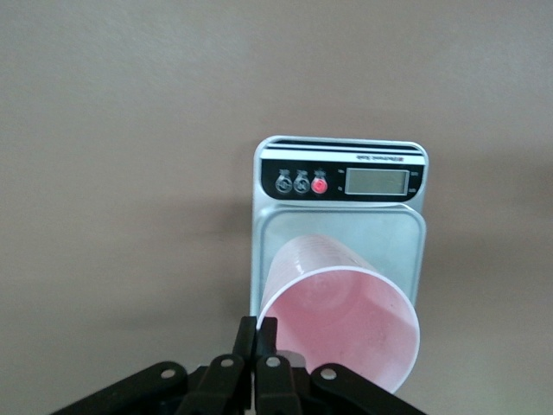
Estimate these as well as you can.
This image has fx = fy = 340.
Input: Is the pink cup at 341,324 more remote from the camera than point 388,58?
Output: Nope
